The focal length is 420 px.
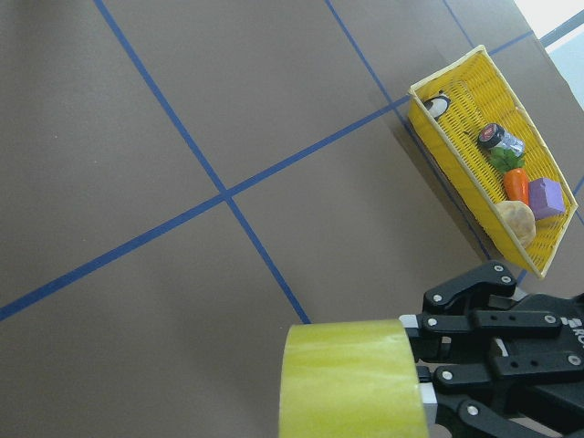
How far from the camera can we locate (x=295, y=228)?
1.806ft

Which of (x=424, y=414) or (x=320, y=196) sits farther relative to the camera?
(x=320, y=196)

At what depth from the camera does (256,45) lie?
621 millimetres

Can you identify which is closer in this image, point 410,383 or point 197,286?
point 410,383

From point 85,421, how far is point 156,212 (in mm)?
209

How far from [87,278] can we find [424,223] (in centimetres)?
50.2

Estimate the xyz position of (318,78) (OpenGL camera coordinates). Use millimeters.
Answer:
(42, 225, -668)

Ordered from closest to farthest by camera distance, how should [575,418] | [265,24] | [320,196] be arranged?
[575,418]
[320,196]
[265,24]

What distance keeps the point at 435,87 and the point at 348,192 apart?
302 millimetres

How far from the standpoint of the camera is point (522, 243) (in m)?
0.740

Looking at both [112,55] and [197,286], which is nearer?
[197,286]

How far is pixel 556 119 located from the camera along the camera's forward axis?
1095mm

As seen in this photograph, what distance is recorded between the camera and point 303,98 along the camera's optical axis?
635mm

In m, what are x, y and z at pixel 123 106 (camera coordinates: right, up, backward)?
(-0.191, 0.130, -0.480)

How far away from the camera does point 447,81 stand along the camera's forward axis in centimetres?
80.0

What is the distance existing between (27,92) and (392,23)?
0.671m

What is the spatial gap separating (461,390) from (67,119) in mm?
438

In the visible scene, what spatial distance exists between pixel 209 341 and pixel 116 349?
9.2 centimetres

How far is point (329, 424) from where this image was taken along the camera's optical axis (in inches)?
5.99

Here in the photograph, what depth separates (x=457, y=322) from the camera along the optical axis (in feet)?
0.765

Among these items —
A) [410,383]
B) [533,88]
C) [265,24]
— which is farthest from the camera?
[533,88]

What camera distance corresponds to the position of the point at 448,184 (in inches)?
29.79

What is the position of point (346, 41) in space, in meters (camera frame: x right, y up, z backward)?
(0.094, 0.312, -0.736)
